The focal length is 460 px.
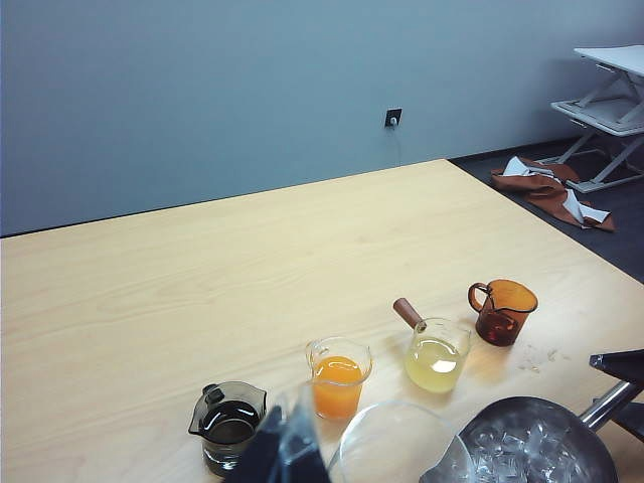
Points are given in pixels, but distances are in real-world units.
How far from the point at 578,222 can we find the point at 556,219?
0.10 m

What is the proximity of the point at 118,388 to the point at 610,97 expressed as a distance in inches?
137.21

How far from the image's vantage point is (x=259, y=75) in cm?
185.2

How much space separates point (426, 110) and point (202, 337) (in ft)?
7.31

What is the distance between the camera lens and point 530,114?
9.669 feet

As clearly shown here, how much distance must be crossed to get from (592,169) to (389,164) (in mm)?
1528

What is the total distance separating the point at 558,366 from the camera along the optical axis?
0.55 m

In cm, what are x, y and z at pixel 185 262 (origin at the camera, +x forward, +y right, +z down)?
(62.8, -19.9, 2.7)

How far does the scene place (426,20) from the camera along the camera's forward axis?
2.15 metres

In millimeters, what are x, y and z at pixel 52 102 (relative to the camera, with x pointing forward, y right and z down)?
(1521, -920, -466)

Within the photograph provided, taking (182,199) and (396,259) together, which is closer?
(396,259)

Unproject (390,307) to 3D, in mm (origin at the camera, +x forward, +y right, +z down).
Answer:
(596, 79, 85)

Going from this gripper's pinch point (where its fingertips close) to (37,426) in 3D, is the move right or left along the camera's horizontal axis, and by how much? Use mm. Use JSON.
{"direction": "left", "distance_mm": 259}

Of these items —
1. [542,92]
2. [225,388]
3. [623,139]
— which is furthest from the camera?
[623,139]

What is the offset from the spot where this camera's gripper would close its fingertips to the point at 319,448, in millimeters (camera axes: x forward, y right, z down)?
(335, -1, 155)

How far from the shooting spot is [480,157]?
298.2 centimetres

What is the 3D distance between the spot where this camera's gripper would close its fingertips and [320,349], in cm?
38.8

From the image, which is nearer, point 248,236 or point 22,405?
point 22,405

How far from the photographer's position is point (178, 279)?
1.966ft

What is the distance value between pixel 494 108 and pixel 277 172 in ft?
4.71

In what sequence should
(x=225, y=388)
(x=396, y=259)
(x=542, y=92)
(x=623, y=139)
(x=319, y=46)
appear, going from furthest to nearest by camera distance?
(x=623, y=139) → (x=542, y=92) → (x=319, y=46) → (x=396, y=259) → (x=225, y=388)

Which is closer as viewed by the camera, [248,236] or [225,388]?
[225,388]

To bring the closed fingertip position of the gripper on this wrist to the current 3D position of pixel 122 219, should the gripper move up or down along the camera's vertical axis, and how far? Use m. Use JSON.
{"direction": "up", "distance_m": 0.073}

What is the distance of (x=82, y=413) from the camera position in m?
0.43

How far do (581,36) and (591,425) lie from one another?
9.797 feet

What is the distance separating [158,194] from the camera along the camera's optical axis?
191.1 cm

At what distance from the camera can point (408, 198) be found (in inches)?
33.12
